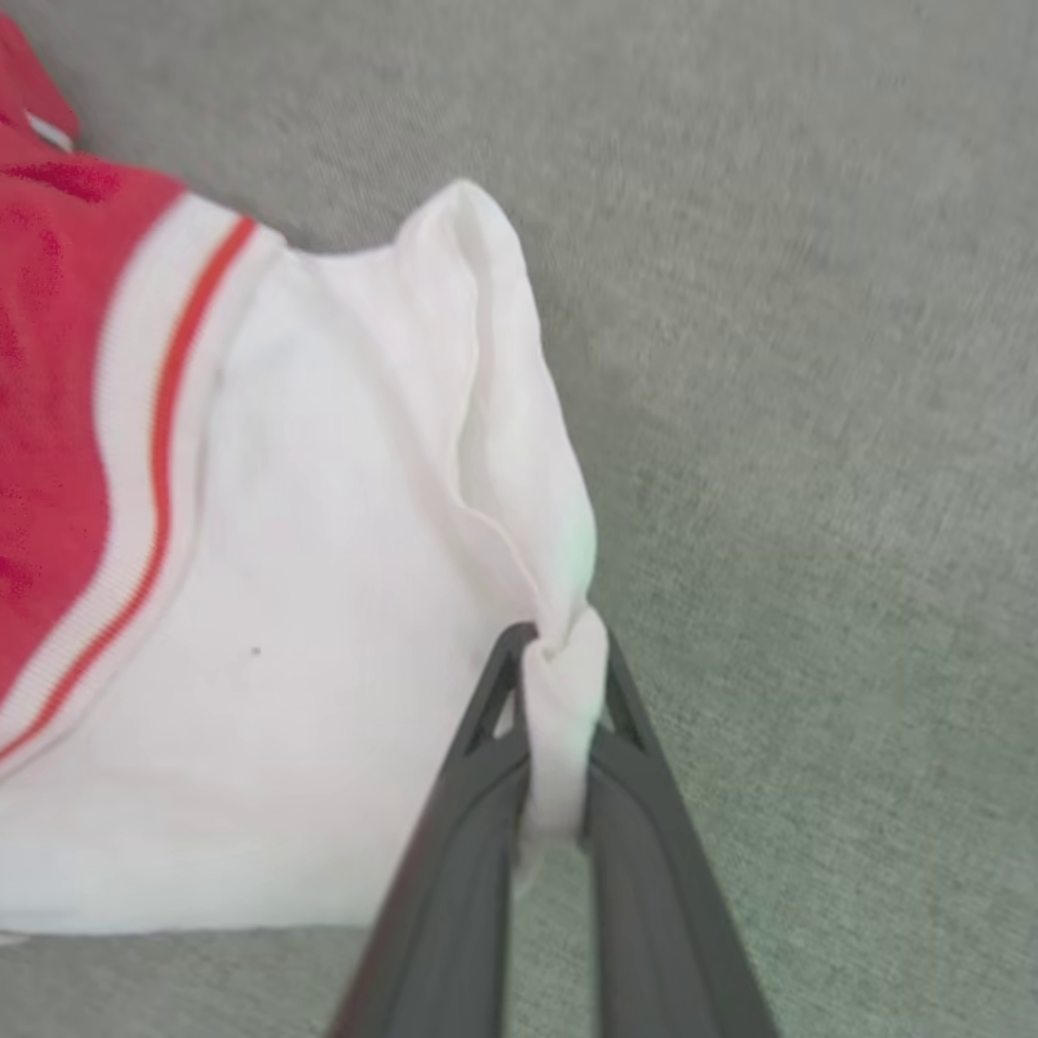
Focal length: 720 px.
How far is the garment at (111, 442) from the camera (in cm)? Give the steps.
Actual size ~ 14.0 cm
Opposite edges: (111, 163), (111, 932)
Size in the image = 932 - 163 = 769 px
Distance from the camera = focal length * actual size / size in the image = 720 * 14.0 / 769 = 13.1 cm
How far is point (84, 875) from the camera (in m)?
0.118
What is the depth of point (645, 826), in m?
0.067
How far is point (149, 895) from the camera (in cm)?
11.8
